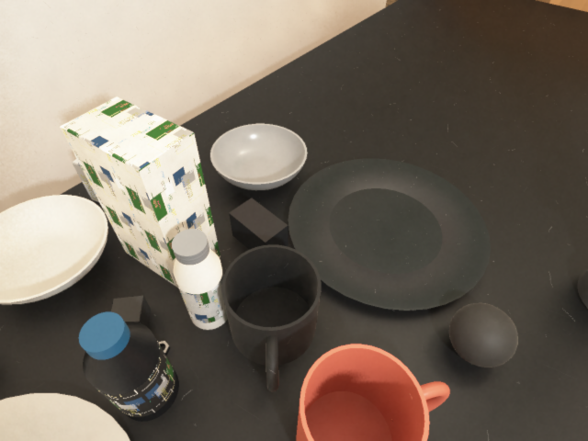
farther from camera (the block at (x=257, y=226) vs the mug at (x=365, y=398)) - the block
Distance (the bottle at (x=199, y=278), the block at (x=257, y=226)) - 12.2 cm
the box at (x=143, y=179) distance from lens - 29.9 cm
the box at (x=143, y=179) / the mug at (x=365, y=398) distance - 27.7 cm
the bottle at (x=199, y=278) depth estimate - 33.1 cm
